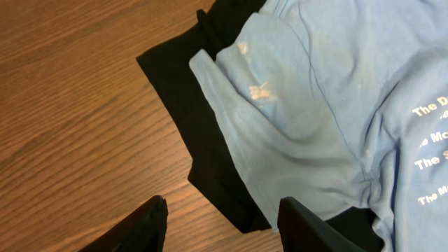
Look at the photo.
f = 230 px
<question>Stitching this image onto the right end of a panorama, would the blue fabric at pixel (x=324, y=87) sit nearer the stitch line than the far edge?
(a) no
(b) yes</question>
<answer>(a)</answer>
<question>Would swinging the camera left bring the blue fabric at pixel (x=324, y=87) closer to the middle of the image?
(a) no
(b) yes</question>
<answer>(a)</answer>
